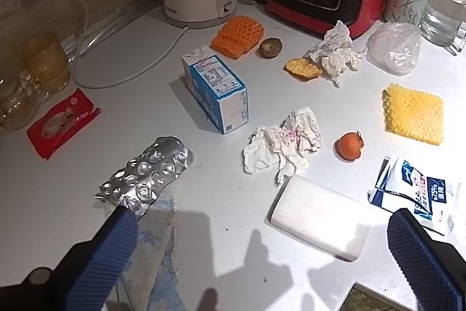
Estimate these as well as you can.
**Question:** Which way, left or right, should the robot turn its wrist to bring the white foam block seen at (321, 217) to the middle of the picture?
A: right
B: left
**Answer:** A

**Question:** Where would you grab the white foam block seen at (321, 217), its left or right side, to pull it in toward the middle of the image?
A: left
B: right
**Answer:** A

